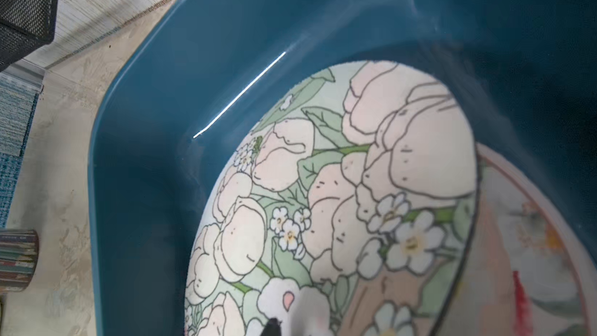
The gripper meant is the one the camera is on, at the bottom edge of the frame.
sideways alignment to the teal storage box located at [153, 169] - Left by 5.1 in
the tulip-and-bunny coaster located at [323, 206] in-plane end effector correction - Right by 0.2 in, up by 1.2 in
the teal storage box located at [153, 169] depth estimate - 7.9 in
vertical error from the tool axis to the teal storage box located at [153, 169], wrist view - Up by 0.7 in
